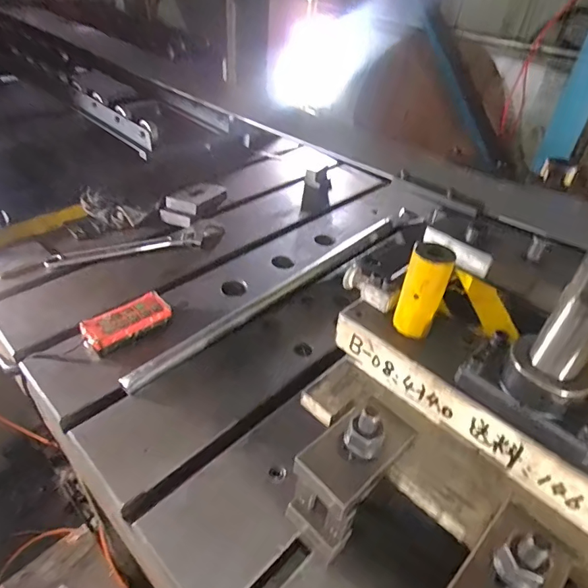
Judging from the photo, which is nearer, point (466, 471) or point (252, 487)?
point (466, 471)

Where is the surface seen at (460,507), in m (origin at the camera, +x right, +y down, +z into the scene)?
(0.200, 0.257, 0.534)

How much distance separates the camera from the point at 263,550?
690mm

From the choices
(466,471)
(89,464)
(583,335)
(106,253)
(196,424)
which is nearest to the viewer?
(583,335)

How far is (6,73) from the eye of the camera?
4.805 feet

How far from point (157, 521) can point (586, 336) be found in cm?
59.6

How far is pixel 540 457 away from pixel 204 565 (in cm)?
49.3

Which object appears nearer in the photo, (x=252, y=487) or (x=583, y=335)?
(x=583, y=335)

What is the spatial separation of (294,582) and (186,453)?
0.877 ft

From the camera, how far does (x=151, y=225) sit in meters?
1.292

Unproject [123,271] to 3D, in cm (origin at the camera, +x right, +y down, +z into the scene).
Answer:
(-40.9, -5.3, 106.5)

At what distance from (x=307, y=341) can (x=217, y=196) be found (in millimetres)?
613

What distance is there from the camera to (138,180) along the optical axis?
1.393 m

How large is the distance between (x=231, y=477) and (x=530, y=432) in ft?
1.469

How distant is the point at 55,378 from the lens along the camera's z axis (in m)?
0.852

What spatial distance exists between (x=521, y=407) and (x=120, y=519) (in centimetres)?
54.8

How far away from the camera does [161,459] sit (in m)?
0.731

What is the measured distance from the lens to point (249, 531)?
0.695 meters

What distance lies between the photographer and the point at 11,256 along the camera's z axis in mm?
1138

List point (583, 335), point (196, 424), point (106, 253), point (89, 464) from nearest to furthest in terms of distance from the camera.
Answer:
point (583, 335) → point (89, 464) → point (196, 424) → point (106, 253)

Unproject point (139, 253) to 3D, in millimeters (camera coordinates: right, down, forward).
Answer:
(-391, -103, 1124)

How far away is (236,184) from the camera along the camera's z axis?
1.623 meters

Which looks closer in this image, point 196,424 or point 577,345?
point 577,345
